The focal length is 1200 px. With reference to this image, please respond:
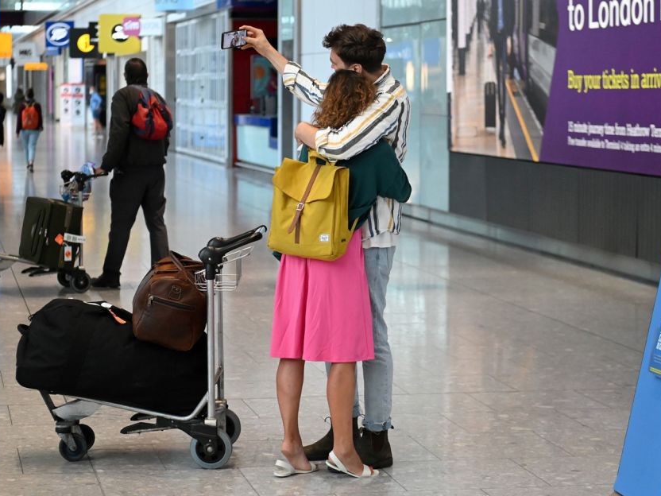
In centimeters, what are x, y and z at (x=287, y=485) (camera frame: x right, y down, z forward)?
(-15, 86, 433)

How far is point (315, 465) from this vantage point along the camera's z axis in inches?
179

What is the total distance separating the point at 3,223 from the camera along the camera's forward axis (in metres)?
12.9

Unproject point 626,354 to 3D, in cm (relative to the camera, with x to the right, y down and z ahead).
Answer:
(166, 59, 672)

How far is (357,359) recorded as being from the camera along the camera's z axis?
431 cm

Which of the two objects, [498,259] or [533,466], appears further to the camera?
[498,259]

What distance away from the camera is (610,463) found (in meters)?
4.64

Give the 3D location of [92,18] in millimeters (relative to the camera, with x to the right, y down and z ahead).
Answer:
(-8623, -8306, 43265)

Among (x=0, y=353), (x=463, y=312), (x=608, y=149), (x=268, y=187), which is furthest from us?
(x=268, y=187)

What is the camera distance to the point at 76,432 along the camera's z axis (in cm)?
455

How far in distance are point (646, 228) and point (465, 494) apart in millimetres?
5443

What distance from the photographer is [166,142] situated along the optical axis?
8841mm

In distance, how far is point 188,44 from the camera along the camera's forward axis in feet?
92.2

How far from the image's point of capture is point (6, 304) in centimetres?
808

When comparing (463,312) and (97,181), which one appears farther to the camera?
(97,181)

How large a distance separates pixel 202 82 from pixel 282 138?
652 cm

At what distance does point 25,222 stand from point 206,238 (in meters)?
3.39

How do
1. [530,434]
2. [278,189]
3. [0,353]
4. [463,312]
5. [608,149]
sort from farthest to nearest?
1. [608,149]
2. [463,312]
3. [0,353]
4. [530,434]
5. [278,189]

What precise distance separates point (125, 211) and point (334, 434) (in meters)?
4.60

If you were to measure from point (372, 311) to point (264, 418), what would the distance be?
3.41 feet

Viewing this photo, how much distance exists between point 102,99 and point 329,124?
143 feet

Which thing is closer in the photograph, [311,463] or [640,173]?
[311,463]

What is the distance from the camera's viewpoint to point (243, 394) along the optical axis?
5.69 meters
